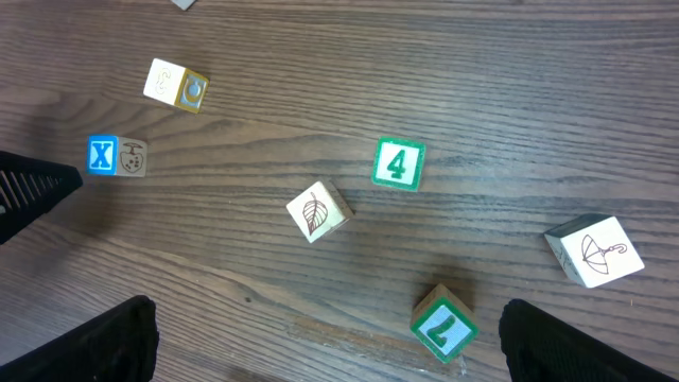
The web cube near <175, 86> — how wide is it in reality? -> I'd put it at 29 mm.
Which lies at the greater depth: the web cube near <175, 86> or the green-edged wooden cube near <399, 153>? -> The more distant is the web cube.
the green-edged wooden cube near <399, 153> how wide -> My estimate is 28 mm.
